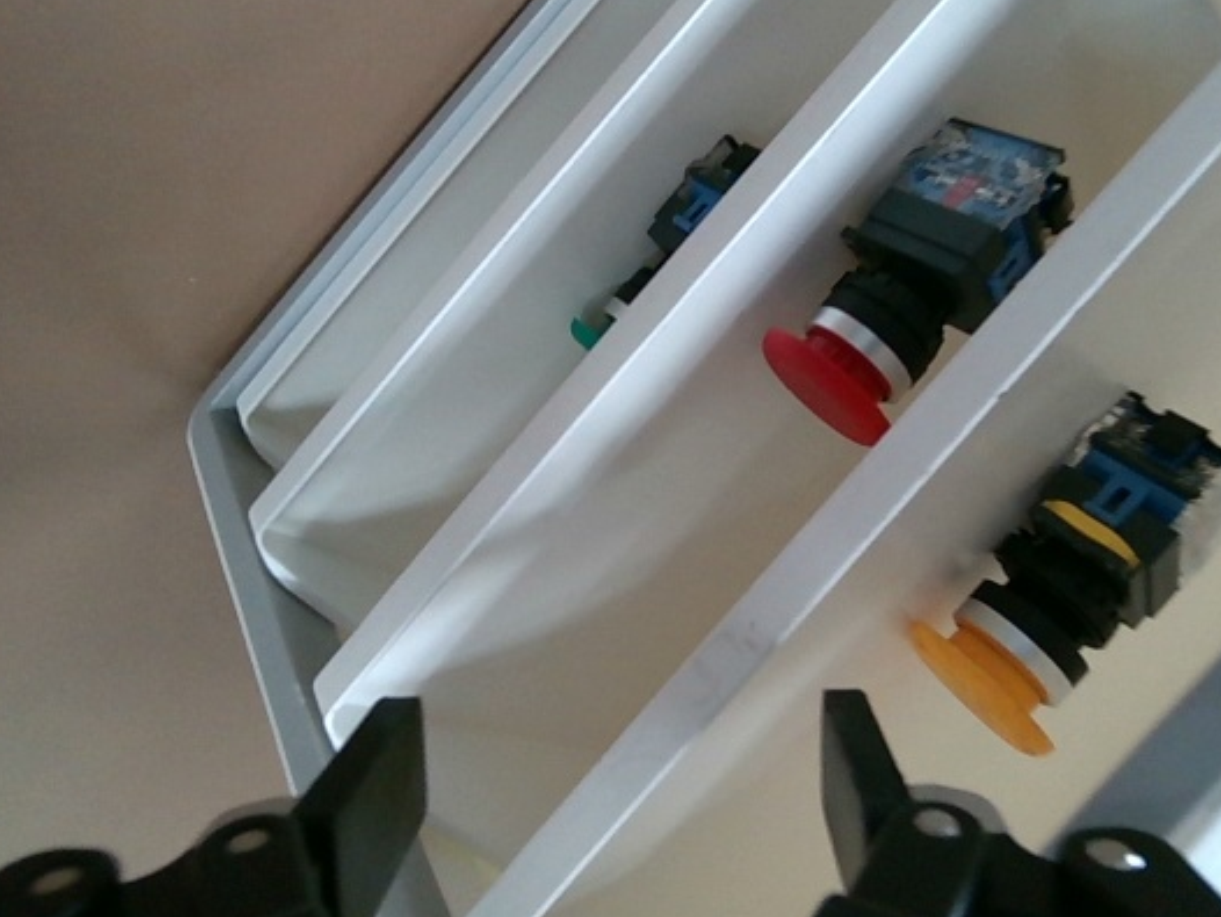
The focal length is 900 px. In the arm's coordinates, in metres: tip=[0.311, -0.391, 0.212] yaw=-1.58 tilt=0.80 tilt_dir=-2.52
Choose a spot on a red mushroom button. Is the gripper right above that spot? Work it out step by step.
Red mushroom button: at (850, 367)
Spot straight below the gripper: (494, 517)
Gap right in the picture ≈ 0.082 m
Gap up in the picture ≈ 0.023 m
Picture right, in the arm's axes = (cos(yaw), sin(yaw)) = (cos(-1.58), sin(-1.58)) = (-0.009, -1.000)
Picture up, in the arm's axes = (-sin(yaw), cos(yaw)) = (1.000, -0.009)
Move = gap right × picture right + gap up × picture up = 0.082 × (-0.009, -1.000) + 0.023 × (1.000, -0.009) = (0.022, -0.082) m
New position = tip + move = (0.311, -0.391) + (0.022, -0.082) = (0.333, -0.473) m
Distance to move = √(0.022² + (-0.082)²) = 0.085 m
Lined up (within 0.02 m)? 0.085 ≥ 0.02, so no
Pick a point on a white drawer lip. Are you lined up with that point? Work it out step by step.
White drawer lip: at (748, 634)
Spot straight below the gripper: (494, 517)
Gap right in the picture ≈ 0.026 m
Gap up in the picture ≈ 0.010 m (measured parallel to the ground, though from here the point appears below the landing spot)
Picture right, in the arm's axes = (cos(yaw), sin(yaw)) = (cos(-1.58), sin(-1.58)) = (-0.009, -1.000)
Picture up, in the arm's axes = (-sin(yaw), cos(yaw)) = (1.000, -0.009)
Move = gap right × picture right + gap up × picture up = 0.026 × (-0.009, -1.000) + 0.010 × (1.000, -0.009) = (0.010, -0.026) m
New position = tip + move = (0.311, -0.391) + (0.010, -0.026) = (0.321, -0.417) m
Distance to move = √(0.010² + (-0.026)²) = 0.028 m
Lined up (within 0.02 m)? 0.028 ≥ 0.02, so no
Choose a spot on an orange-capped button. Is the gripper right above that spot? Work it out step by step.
Orange-capped button: at (1024, 648)
Spot straight below the gripper: (494, 517)
Gap right in the picture ≈ 0.086 m
Gap up in the picture ≈ -0.016 m
Picture right, in the arm's axes = (cos(yaw), sin(yaw)) = (cos(-1.58), sin(-1.58)) = (-0.009, -1.000)
Picture up, in the arm's axes = (-sin(yaw), cos(yaw)) = (1.000, -0.009)
Move = gap right × picture right + gap up × picture up = 0.086 × (-0.009, -1.000) + (-0.016) × (1.000, -0.009) = (-0.017, -0.086) m
New position = tip + move = (0.311, -0.391) + (-0.017, -0.086) = (0.294, -0.477) m
Distance to move = √((-0.017)² + (-0.086)²) = 0.088 m
Lined up (within 0.02 m)? 0.088 ≥ 0.02, so no
